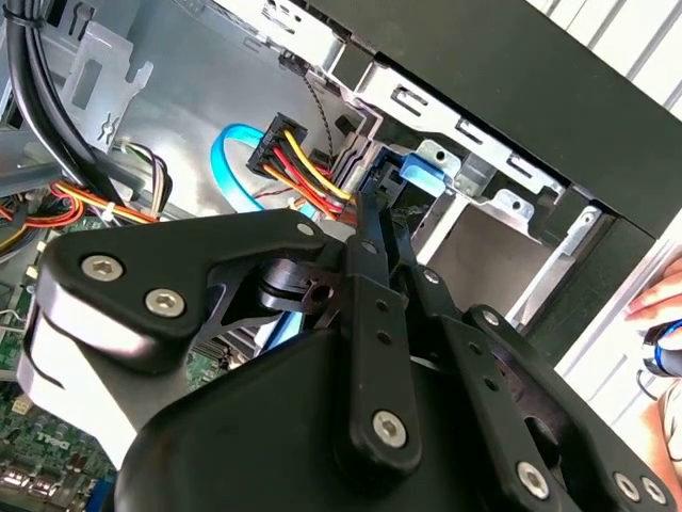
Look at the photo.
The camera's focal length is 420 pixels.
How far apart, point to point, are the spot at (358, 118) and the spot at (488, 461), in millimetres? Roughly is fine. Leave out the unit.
260

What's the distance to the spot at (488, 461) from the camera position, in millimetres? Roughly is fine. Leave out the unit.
68

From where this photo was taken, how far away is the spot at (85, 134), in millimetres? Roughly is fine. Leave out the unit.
236

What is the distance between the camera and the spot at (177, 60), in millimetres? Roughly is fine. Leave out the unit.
280

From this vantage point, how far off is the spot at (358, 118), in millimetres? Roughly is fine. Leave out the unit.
294

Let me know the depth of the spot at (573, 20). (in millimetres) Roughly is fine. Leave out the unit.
291

